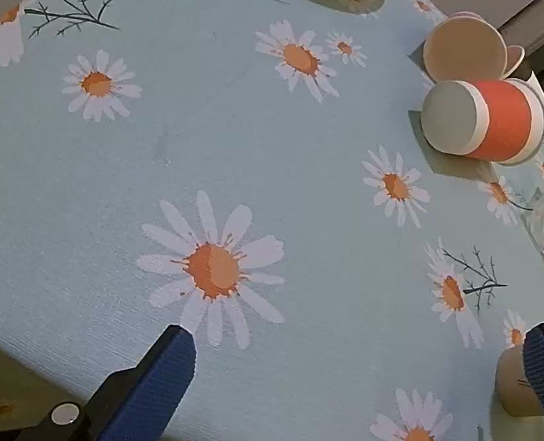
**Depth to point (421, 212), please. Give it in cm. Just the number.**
25.2

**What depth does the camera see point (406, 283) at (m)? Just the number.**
0.220

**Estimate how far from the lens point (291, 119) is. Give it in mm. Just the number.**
229

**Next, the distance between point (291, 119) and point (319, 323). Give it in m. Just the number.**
0.114

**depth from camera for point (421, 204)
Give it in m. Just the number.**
0.255

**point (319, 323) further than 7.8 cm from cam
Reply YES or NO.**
YES

